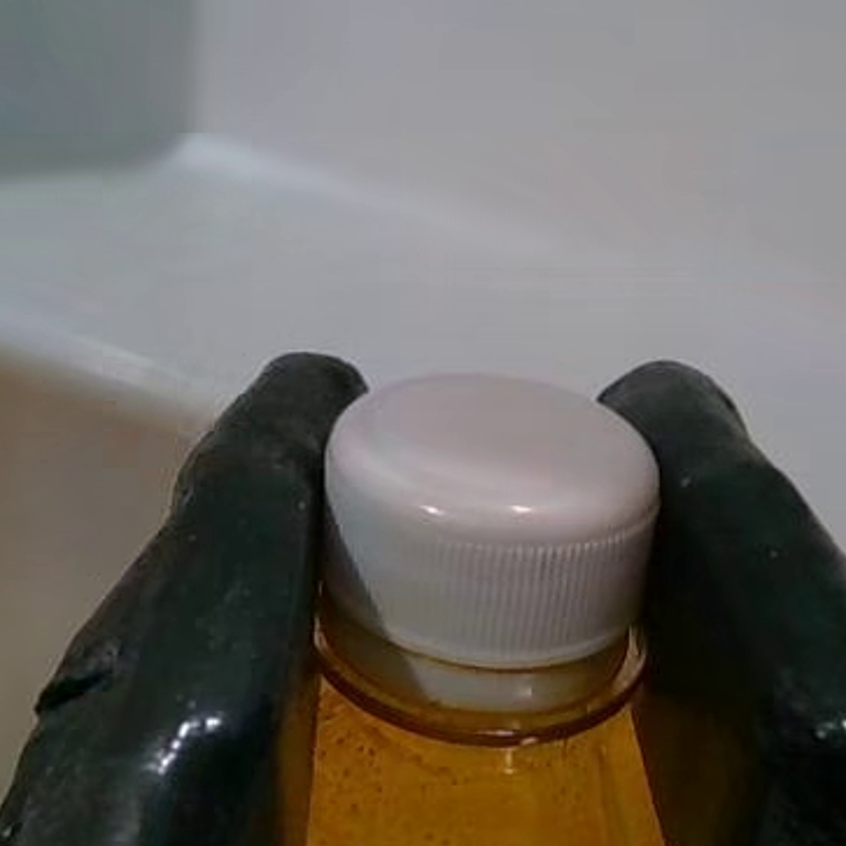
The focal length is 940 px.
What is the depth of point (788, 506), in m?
0.070
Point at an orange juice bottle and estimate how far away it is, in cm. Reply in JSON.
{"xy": [481, 823], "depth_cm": 7.6}
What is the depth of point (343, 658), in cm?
7.6
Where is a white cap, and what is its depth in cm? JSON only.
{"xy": [490, 499], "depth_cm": 7.1}
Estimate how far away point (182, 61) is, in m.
0.176
